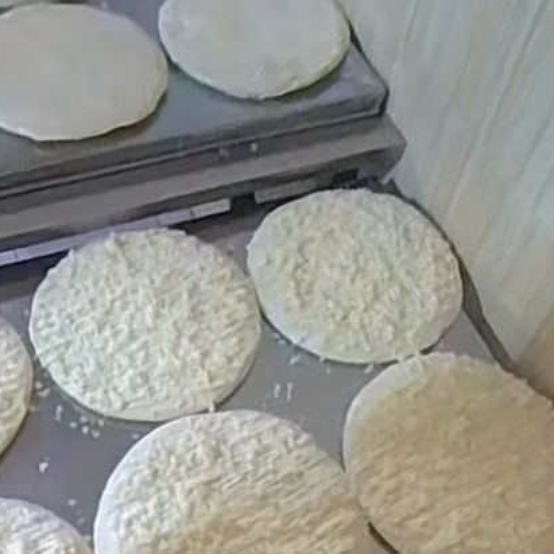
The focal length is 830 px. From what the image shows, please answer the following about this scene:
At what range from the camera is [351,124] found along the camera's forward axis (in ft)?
3.031

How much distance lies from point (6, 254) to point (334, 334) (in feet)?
1.070

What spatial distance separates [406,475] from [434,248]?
262 millimetres

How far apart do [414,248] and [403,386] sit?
166mm

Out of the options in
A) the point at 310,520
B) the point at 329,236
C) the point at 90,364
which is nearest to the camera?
the point at 310,520

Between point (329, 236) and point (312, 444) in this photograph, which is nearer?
point (312, 444)

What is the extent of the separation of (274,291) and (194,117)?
206 millimetres

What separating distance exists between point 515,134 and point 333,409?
0.935 ft

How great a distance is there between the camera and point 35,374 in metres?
0.713

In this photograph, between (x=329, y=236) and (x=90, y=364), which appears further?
(x=329, y=236)

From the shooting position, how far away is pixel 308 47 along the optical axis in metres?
0.916

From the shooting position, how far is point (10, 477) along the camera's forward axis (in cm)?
66.2

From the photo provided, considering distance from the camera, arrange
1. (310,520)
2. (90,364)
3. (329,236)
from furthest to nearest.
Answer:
(329,236)
(90,364)
(310,520)

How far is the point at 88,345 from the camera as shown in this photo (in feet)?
2.393

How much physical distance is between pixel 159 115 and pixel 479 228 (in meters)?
0.340

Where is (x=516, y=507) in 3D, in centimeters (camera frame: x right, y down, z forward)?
(19.4, 18.7, 67.8)

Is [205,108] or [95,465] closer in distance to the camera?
[95,465]

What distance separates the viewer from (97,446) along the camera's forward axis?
0.686 metres

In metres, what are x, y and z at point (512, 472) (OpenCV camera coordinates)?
(0.196, 0.163, 0.697)

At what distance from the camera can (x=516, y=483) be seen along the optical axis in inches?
27.19

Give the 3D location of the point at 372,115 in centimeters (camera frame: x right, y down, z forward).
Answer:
(10.4, -17.6, 92.8)

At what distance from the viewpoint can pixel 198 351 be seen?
2.425ft

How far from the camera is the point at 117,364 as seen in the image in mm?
720
